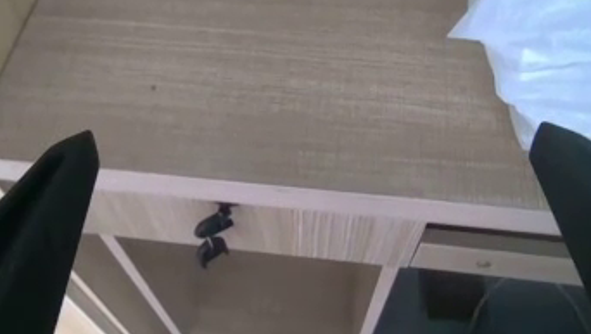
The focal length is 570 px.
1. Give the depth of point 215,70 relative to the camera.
37.8 centimetres.
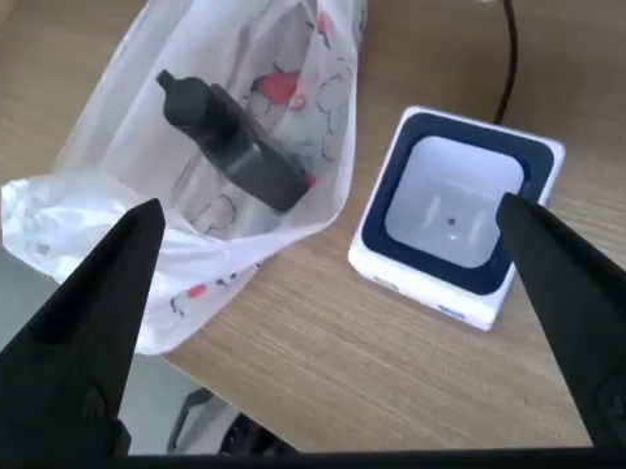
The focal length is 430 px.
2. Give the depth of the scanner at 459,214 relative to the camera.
23.8 centimetres.
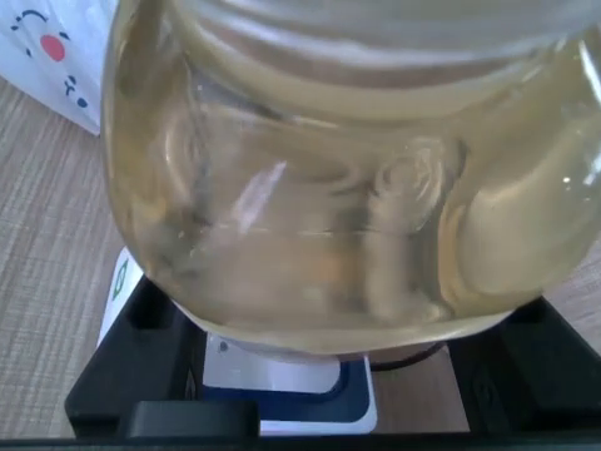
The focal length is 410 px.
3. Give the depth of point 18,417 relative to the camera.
14.6 centimetres.
